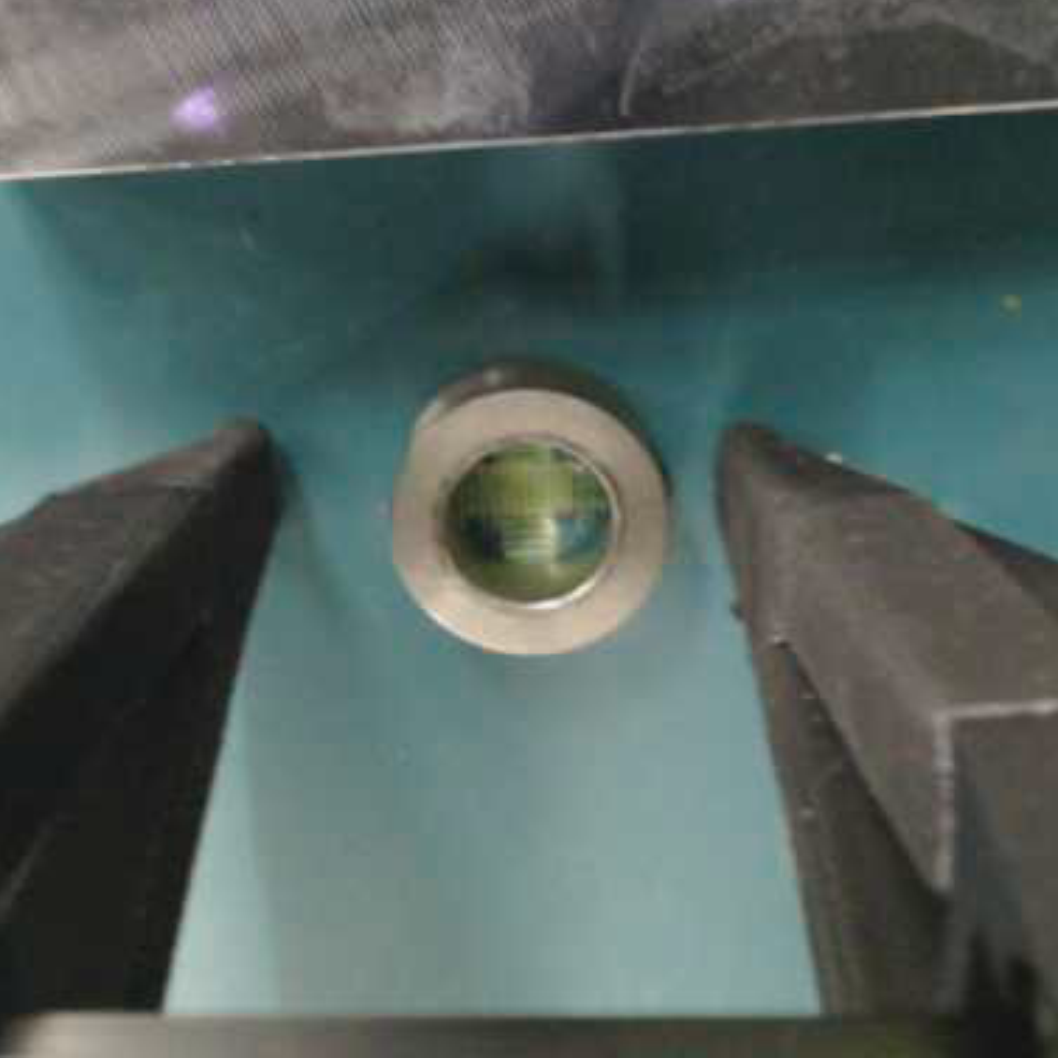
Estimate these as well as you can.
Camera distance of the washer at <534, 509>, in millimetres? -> 172 mm.
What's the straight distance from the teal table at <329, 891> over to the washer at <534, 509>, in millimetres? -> 45 mm.
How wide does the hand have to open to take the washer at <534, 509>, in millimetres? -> 24 mm.
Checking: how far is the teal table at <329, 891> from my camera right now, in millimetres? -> 183 mm.
